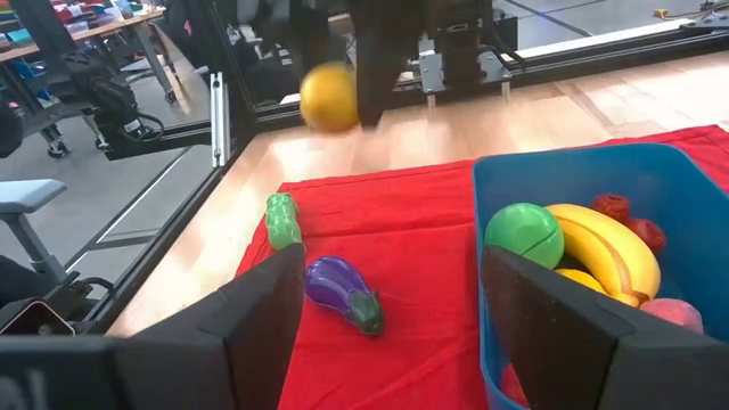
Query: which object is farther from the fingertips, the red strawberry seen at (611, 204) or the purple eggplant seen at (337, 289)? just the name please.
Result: the red strawberry
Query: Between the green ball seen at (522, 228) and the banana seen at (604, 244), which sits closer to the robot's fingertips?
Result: the green ball
